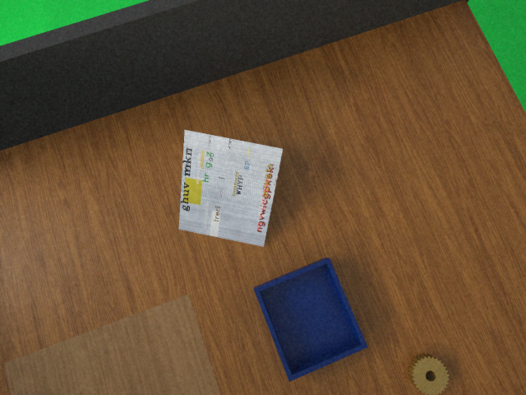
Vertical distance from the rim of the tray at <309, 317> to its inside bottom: 0.029 metres
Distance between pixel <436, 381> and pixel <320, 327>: 0.176 metres
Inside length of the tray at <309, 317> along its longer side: 0.118 metres
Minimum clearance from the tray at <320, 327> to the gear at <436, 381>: 0.075 metres
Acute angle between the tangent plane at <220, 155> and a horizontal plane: 36 degrees
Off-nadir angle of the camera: 11 degrees
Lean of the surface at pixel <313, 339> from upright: 90 degrees
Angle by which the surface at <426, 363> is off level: 1 degree
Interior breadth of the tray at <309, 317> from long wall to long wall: 0.105 metres
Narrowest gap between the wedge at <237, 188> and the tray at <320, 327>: 0.051 metres
